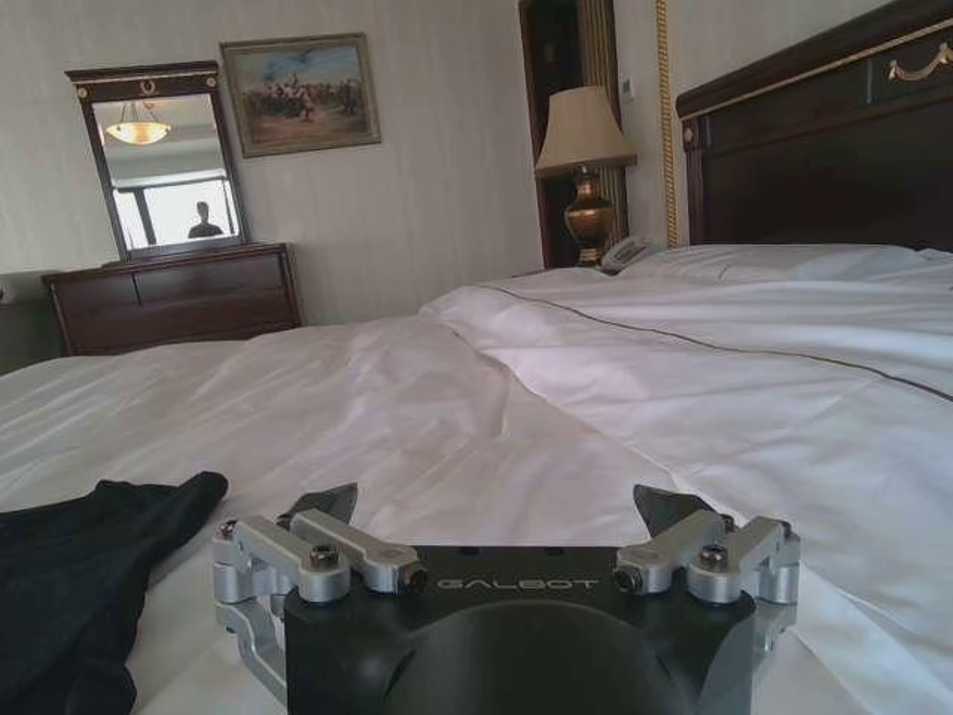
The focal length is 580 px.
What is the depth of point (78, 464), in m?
0.703
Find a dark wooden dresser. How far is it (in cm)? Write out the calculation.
Position in the image: (227, 294)
Opposite edges: (57, 318), (294, 284)
Apparent span = sqrt((294 - 57)**2 + (318 - 284)**2) = 239 px
Real span ~ 115.9 cm
Depth = focal length * real span / apparent span = 580 * 115.9 / 239 = 281.3 cm
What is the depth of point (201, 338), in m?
3.028
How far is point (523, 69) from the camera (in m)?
3.604
